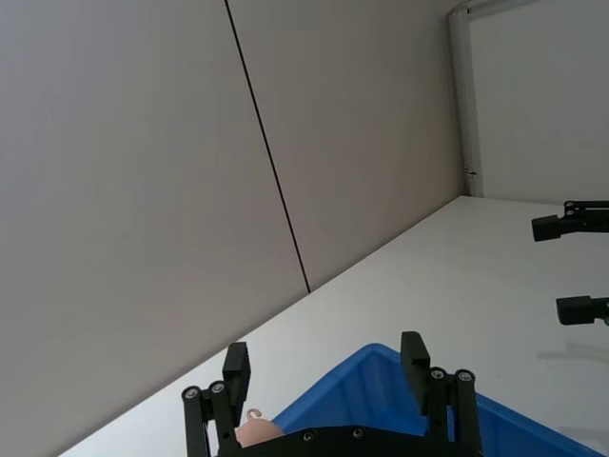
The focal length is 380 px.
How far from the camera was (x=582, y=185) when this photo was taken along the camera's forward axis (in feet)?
2.02

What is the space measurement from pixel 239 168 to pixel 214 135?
53 mm

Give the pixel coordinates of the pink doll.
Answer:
[258, 431]

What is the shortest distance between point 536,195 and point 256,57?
0.55m

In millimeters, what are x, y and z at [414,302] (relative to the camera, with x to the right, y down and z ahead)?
(144, 106, 498)

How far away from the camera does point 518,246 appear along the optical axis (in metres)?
0.56

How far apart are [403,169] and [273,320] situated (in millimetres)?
358

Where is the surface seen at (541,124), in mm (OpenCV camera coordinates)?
(397, -166, 626)

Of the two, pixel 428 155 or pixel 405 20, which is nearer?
pixel 405 20

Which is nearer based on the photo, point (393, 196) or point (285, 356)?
point (285, 356)

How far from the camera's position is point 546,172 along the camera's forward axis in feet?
2.13

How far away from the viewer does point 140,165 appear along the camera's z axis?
1.372ft

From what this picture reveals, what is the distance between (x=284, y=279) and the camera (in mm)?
562

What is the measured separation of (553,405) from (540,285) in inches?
7.33

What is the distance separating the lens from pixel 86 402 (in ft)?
1.37

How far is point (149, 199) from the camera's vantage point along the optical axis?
0.43 meters

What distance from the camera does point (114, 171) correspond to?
40.4cm

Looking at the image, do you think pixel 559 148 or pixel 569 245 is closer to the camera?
pixel 569 245
